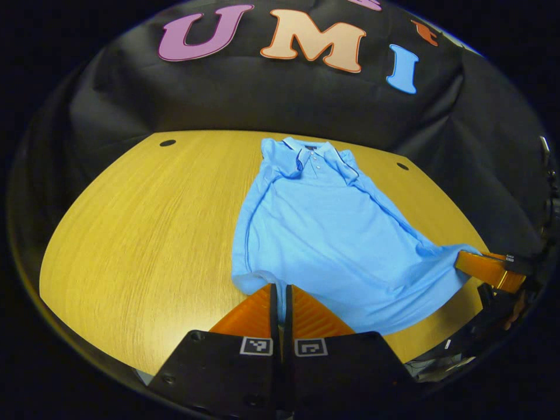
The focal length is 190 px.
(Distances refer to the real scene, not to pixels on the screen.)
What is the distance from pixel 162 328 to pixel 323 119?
0.725 meters

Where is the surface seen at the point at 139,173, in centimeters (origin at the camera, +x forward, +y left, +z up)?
(33.8, 33.1, 9.8)

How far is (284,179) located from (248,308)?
0.303 meters

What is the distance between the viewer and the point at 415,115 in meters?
0.530

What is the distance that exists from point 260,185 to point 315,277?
19.9 cm

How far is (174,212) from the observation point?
0.268 metres

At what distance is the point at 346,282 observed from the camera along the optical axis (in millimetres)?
209

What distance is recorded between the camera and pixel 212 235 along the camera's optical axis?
24.5cm

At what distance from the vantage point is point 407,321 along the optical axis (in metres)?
0.151

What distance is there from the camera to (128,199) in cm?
27.2

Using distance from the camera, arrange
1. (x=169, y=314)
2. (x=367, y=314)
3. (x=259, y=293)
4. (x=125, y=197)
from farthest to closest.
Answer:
(x=125, y=197) → (x=367, y=314) → (x=169, y=314) → (x=259, y=293)

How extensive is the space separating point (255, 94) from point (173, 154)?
0.329 metres

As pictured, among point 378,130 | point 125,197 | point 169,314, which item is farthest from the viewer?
point 378,130

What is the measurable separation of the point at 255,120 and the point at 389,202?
504 millimetres

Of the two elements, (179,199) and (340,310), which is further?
(179,199)

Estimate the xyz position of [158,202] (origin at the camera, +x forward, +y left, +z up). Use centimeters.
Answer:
(27.9, 21.5, 1.7)

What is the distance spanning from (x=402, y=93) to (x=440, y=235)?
607 millimetres

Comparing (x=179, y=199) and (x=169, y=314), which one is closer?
(x=169, y=314)

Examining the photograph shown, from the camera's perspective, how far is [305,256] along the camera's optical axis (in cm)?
23.6

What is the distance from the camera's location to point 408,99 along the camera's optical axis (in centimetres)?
47.7

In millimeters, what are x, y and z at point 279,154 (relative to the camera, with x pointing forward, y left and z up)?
(457, 3, 161)

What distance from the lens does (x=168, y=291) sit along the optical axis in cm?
16.9

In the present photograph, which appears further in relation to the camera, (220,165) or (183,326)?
(220,165)
